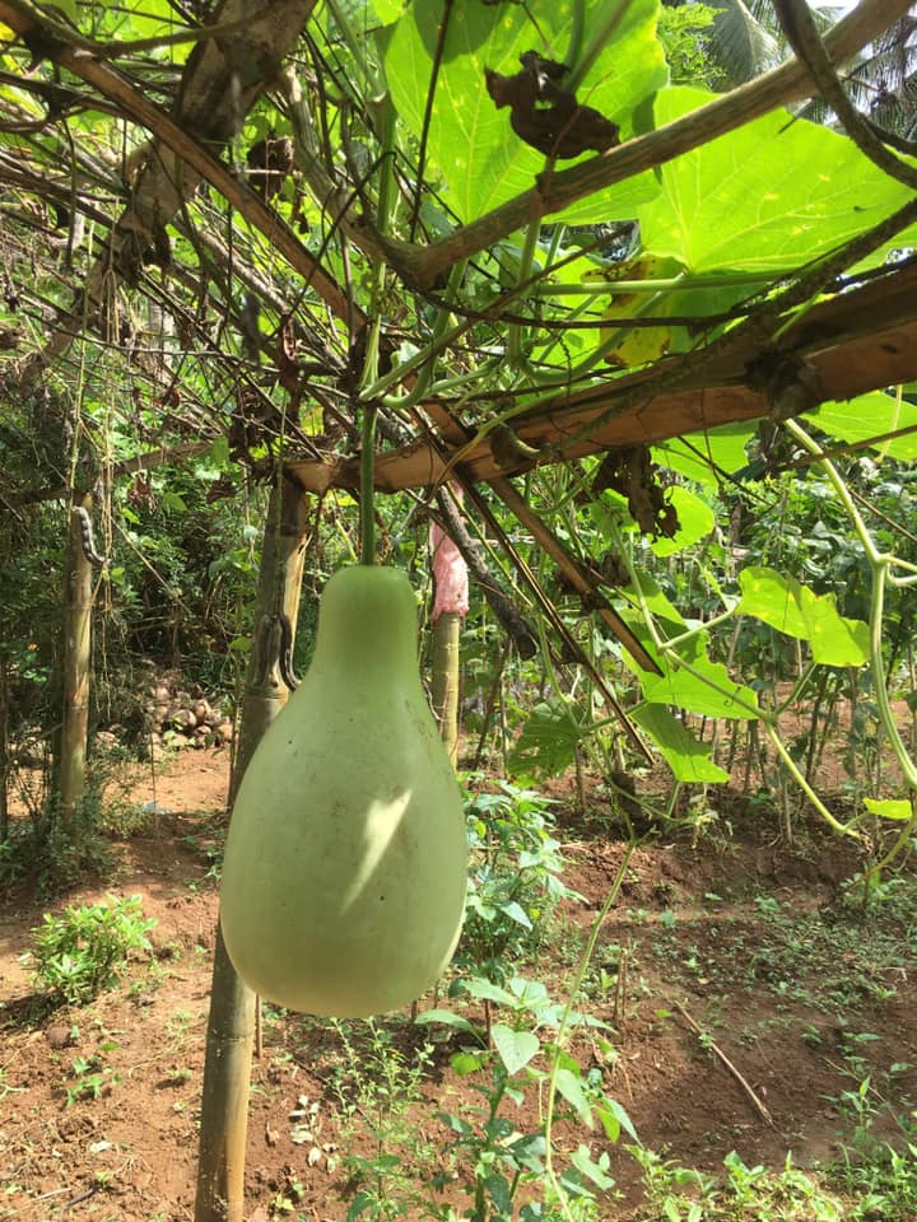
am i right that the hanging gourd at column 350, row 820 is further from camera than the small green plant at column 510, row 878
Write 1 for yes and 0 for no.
0
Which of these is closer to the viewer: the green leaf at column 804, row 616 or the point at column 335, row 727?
The point at column 335, row 727, by the look of it.
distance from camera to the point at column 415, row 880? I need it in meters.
Close to 0.945 meters.
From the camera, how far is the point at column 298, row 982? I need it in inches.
About 37.0 inches from the camera.
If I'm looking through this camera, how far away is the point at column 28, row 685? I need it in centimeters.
The camera is 414.1 centimeters from the point at column 28, row 685.
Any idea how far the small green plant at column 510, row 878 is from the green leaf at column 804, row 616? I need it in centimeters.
roughly 173.3 centimeters
